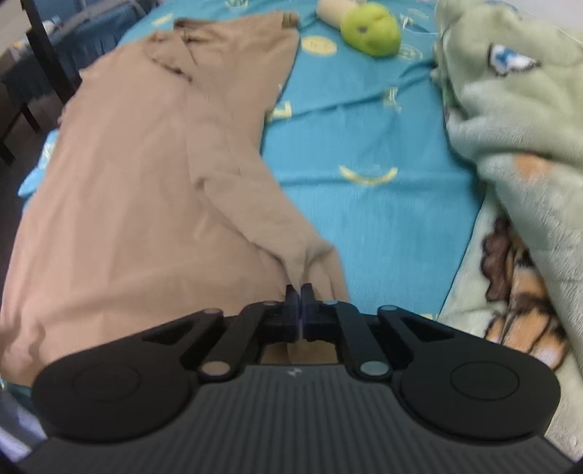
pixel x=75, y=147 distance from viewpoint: 265mm
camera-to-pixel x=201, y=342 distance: 71mm
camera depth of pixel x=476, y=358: 54mm
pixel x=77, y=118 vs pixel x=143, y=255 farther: Pixel x=77, y=118
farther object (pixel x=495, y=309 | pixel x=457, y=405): Pixel x=495, y=309
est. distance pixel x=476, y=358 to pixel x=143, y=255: 244mm
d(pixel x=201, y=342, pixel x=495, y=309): 258mm
